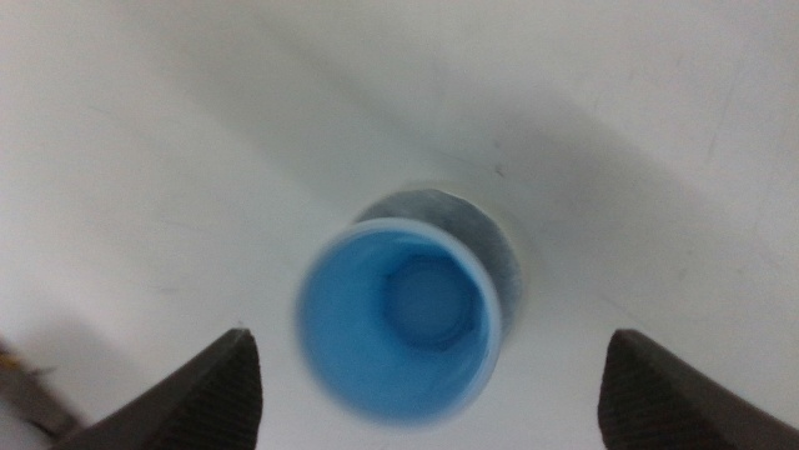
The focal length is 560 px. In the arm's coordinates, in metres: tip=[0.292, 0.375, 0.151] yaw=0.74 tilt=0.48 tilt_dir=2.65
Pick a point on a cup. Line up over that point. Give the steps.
Cup: at (402, 316)
Going straight down, the gripper lands at: (463, 331)
Offset right in the image ≈ -0.026 m
Offset up in the image ≈ 0.005 m
Image right, in the arm's axes = (cos(yaw), sin(yaw)) = (cos(0.74), sin(0.74)) = (0.738, 0.674)
Image up, in the arm's axes = (-sin(yaw), cos(yaw)) = (-0.674, 0.738)
Move = offset right × image right + offset up × image up = -0.026 × (0.738, 0.674) + 0.005 × (-0.674, 0.738) = (-0.023, -0.014) m
Target = tip + move = (0.292, 0.375) + (-0.023, -0.014) = (0.269, 0.361) m
Distance to move = √((-0.023)² + (-0.014)²) = 0.027 m
Lined up already (within 0.02 m)? 0.027 ≥ 0.02, so no
